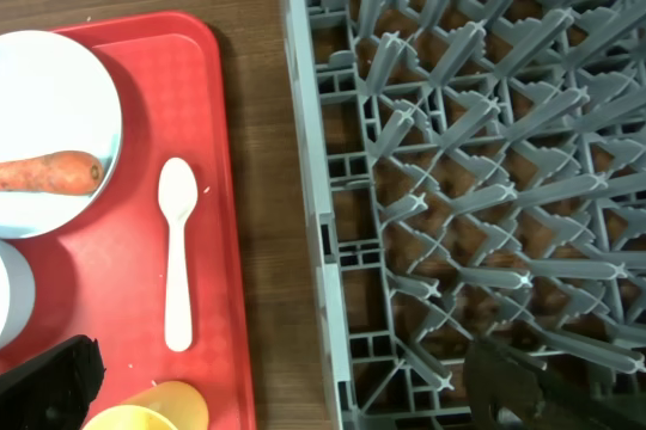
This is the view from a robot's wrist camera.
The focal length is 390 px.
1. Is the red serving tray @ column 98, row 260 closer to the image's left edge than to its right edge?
Yes.
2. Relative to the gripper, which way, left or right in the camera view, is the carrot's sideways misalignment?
Left.
